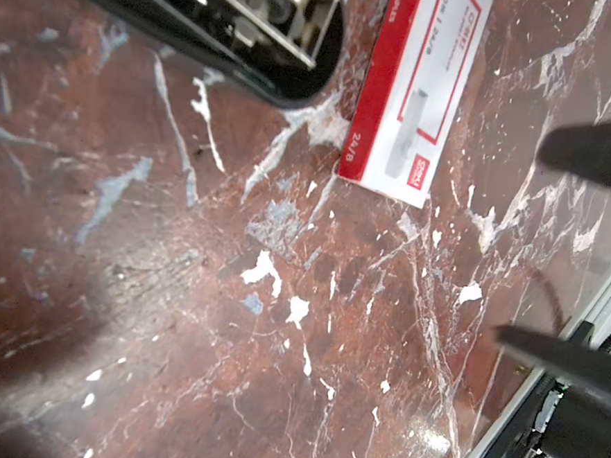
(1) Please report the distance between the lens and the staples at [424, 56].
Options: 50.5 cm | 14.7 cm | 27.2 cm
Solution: 14.7 cm
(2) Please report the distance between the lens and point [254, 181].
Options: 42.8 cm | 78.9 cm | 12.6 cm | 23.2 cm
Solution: 12.6 cm
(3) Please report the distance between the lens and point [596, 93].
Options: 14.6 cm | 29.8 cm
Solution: 29.8 cm
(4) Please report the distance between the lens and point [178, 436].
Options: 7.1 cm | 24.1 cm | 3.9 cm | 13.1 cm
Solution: 13.1 cm
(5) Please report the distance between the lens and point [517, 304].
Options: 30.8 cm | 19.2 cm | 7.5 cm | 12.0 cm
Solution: 30.8 cm
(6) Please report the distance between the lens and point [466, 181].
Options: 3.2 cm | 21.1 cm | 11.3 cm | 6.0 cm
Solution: 21.1 cm
